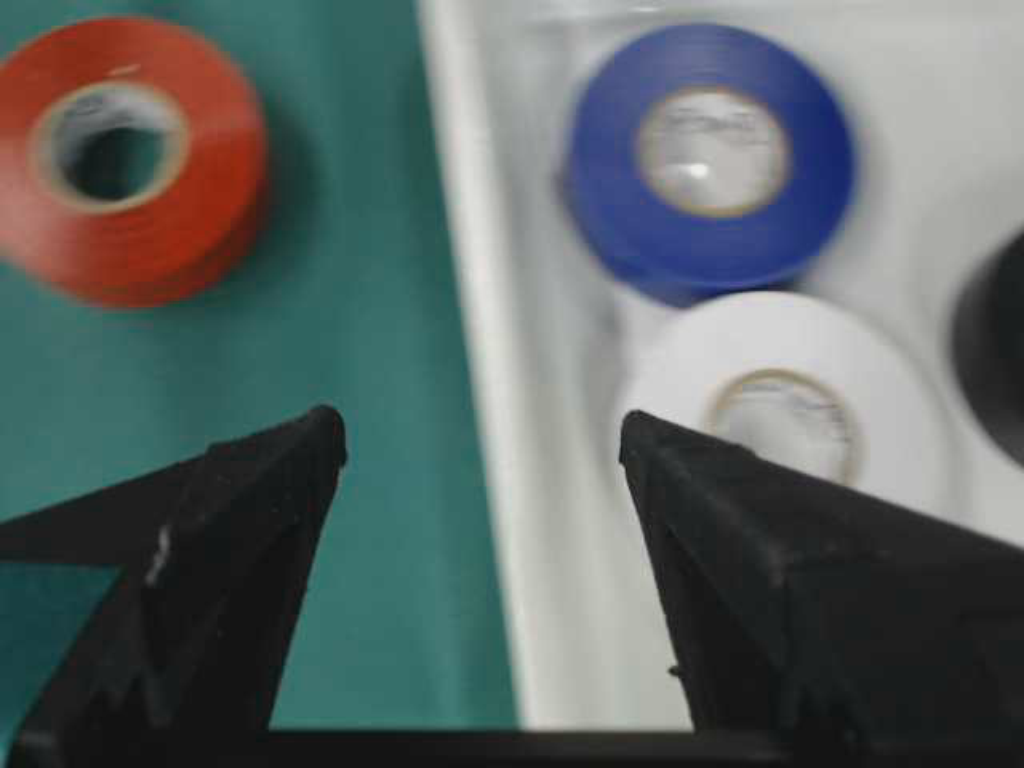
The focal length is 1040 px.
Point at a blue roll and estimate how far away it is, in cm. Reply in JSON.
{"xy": [692, 88], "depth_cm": 27.0}
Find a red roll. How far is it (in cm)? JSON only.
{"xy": [148, 248], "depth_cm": 25.3}
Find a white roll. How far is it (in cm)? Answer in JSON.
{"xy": [780, 375], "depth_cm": 25.0}
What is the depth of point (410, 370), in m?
0.269
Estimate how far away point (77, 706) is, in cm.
7.7
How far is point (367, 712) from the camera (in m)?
0.246
